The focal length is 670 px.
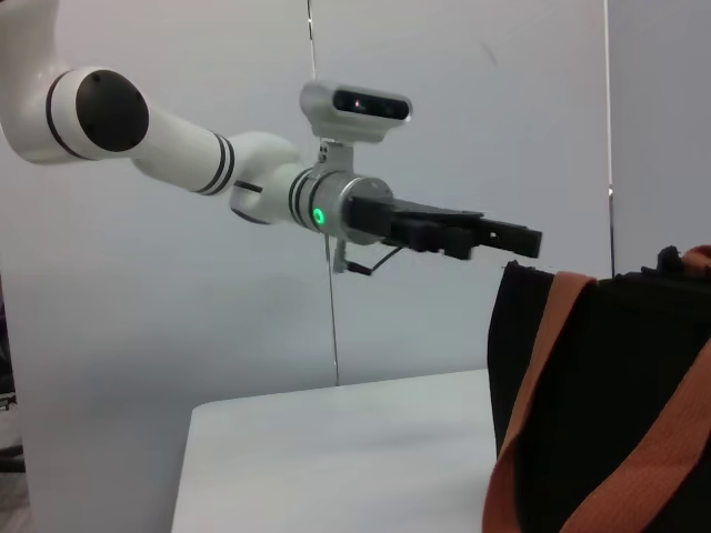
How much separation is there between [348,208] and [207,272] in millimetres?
372

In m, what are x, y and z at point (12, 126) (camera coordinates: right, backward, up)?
(-0.254, -0.494, 0.103)

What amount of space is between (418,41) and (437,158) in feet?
0.494

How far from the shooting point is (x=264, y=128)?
2.781 ft

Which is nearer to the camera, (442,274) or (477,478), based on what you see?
(477,478)

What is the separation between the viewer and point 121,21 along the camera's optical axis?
0.802 metres

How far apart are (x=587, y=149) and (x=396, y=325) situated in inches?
14.14

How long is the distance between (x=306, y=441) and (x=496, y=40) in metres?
0.571

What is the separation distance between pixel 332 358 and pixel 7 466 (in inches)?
71.90

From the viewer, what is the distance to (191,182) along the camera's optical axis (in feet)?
1.878

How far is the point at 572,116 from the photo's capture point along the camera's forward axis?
3.032 feet

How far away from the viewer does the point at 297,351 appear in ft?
2.903

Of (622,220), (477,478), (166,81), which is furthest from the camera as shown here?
(622,220)

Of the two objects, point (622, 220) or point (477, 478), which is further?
point (622, 220)

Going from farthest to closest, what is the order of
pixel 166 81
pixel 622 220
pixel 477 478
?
pixel 622 220
pixel 166 81
pixel 477 478

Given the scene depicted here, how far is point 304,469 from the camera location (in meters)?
0.612

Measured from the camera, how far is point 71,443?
2.746ft

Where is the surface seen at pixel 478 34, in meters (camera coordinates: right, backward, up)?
(0.151, -0.889, 0.307)

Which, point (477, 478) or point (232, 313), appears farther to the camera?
point (232, 313)

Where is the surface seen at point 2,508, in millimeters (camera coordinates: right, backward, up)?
(-1167, -2195, -778)

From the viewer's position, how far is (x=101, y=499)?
0.851 m

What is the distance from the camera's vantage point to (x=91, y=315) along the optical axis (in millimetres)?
829

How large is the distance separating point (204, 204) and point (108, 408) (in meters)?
0.279
